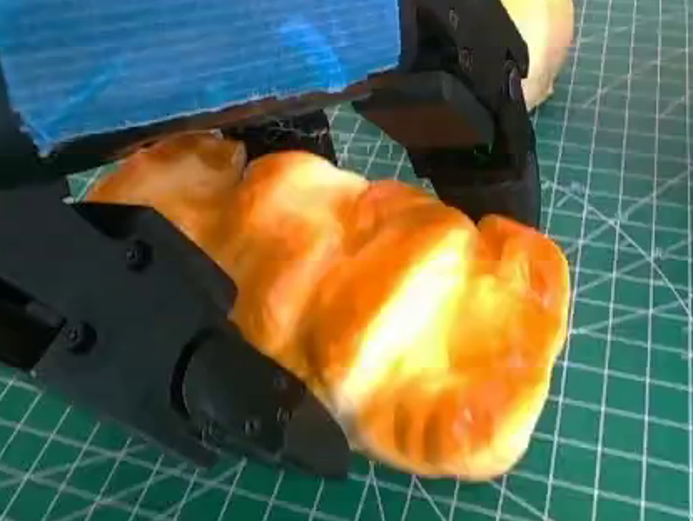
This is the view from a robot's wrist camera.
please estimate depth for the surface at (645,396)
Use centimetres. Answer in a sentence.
From the lens, the surface at (645,396) is about 14.9 cm away.
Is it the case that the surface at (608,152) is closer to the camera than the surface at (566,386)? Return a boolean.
False
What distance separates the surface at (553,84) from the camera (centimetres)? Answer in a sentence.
The camera depth at the surface at (553,84) is 21.6 cm.
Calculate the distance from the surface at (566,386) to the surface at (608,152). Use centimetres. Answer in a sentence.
Between the surface at (566,386) and the surface at (608,152), the distance is 8.1 cm.
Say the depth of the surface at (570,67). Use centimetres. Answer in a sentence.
From the viewpoint of this photo, the surface at (570,67) is 22.2 cm away.
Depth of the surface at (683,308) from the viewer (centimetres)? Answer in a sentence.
The camera depth at the surface at (683,308) is 16.1 cm.
